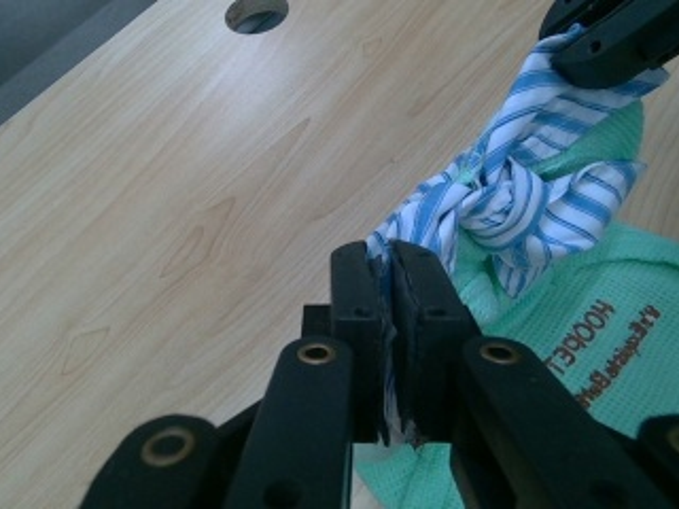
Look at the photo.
Seen from the camera, the spot at (236, 54) lies at a depth of 32.6 cm.
The green cap at (667, 350) appears at a camera distance of 20.6 cm.
The estimated depth of the spot at (387, 427) from the camera is 8.6 cm.
